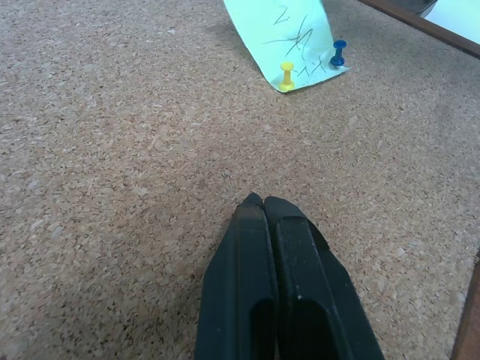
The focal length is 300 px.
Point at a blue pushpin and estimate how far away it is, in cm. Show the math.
Location: (339, 52)
Endpoints: (336, 67), (339, 40)
Apparent size = √((339 - 336)² + (67 - 40)²) = 27 px
Actual size ≈ 1.5 cm
Depth = focal length · actual size / apparent size = 300 · 1.5 / 27 = 16.7 cm
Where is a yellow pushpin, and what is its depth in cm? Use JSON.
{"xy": [287, 74], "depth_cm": 14.5}
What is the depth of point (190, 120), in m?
0.127
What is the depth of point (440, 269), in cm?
10.6
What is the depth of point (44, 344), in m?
0.075
